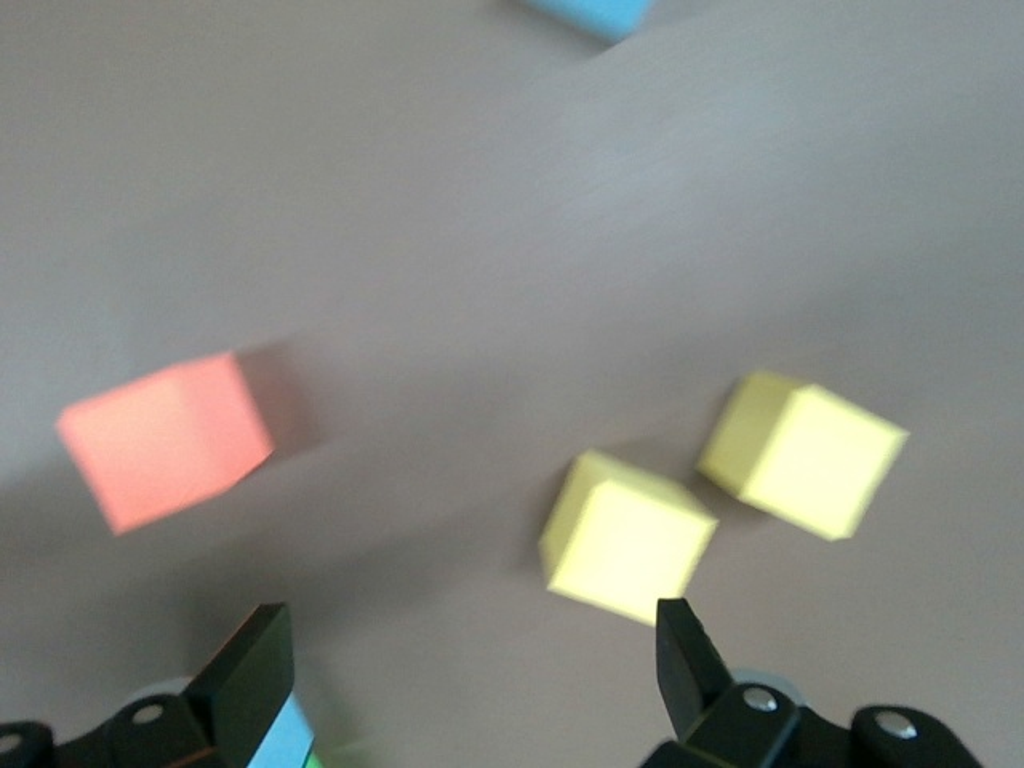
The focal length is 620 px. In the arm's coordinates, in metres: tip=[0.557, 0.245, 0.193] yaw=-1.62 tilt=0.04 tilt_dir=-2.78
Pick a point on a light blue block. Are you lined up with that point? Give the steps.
Light blue block: at (285, 744)
Going straight down, the gripper lands at: (488, 437)
Offset right in the picture: about -0.123 m
Offset up in the picture: about -0.180 m
Picture right, in the arm's axes = (cos(yaw), sin(yaw)) = (cos(-1.62), sin(-1.62)) = (-0.049, -0.999)
Picture up, in the arm's axes = (-sin(yaw), cos(yaw)) = (0.999, -0.049)
Move = offset right * picture right + offset up * picture up = -0.123 * (-0.049, -0.999) + (-0.180) * (0.999, -0.049) = (-0.174, 0.132) m
Target = tip + move = (0.557, 0.245) + (-0.174, 0.132) = (0.383, 0.377) m
Length of the move = sqrt((-0.174)^2 + 0.132^2) = 0.218 m
Lined up (within 0.02 m)? 0.218 >= 0.02, so no
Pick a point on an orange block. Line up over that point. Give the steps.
Orange block: at (162, 444)
Going straight down, the gripper lands at: (488, 437)
Offset right in the picture: about -0.154 m
Offset up in the picture: about 0.014 m
Picture right, in the arm's axes = (cos(yaw), sin(yaw)) = (cos(-1.62), sin(-1.62)) = (-0.049, -0.999)
Picture up, in the arm's axes = (-sin(yaw), cos(yaw)) = (0.999, -0.049)
Move = offset right * picture right + offset up * picture up = -0.154 * (-0.049, -0.999) + 0.014 * (0.999, -0.049) = (0.022, 0.153) m
Target = tip + move = (0.557, 0.245) + (0.022, 0.153) = (0.579, 0.398) m
Length of the move = sqrt(0.022^2 + 0.153^2) = 0.155 m
Lined up already (within 0.02 m)? 0.155 >= 0.02, so no
